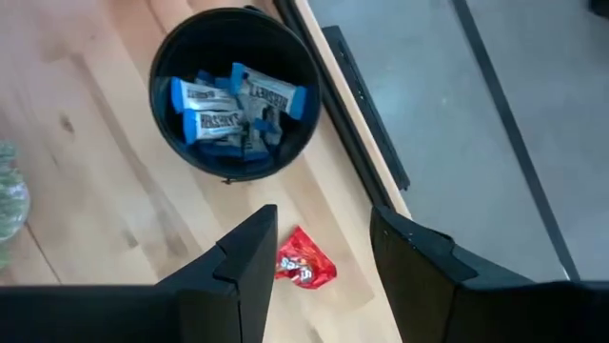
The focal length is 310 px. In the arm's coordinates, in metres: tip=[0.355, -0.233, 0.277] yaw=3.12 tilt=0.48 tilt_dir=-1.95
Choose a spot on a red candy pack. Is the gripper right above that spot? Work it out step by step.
Red candy pack: at (305, 265)
Spot straight below the gripper: (271, 204)
Error right in the image ≈ 0.041 m
Error up in the image ≈ -0.072 m
Image right, in the arm's axes = (cos(yaw), sin(yaw)) = (cos(3.12), sin(3.12)) = (-1.000, 0.022)
Image up, in the arm's axes = (-sin(yaw), cos(yaw)) = (-0.022, -1.000)
Move = error right · image right + error up · image up = 0.041 · (-1.000, 0.022) + (-0.072) · (-0.022, -1.000) = (-0.039, 0.073) m
Goal = tip + move = (0.355, -0.233) + (-0.039, 0.073) = (0.316, -0.160) m
Length of the move = √((-0.039)² + 0.073²) = 0.083 m
Lined up (within 0.02 m)? 0.083 ≥ 0.02, so no
